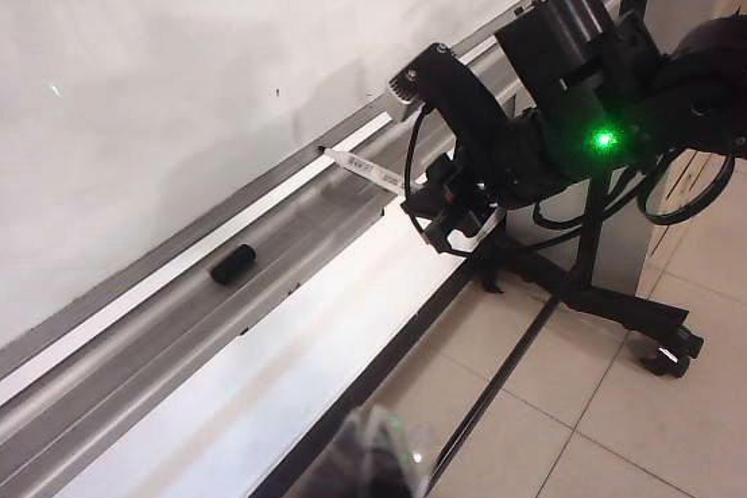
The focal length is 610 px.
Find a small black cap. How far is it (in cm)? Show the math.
Pixel: (231, 262)
Endpoints: (217, 283), (252, 248)
Apparent size = √((252 − 217)² + (283 − 248)²) = 49 px
Real size ≈ 3.5 cm
Depth = focal length × real size ÷ apparent size = 610 × 3.5 ÷ 49 = 43.6 cm
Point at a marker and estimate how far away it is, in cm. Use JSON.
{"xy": [370, 169], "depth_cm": 51.4}
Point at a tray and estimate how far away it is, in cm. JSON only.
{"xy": [181, 317], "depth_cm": 42.1}
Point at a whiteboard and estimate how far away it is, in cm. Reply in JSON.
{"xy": [221, 20], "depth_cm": 39.4}
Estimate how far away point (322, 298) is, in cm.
115.3
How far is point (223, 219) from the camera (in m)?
0.46
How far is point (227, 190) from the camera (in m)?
0.46
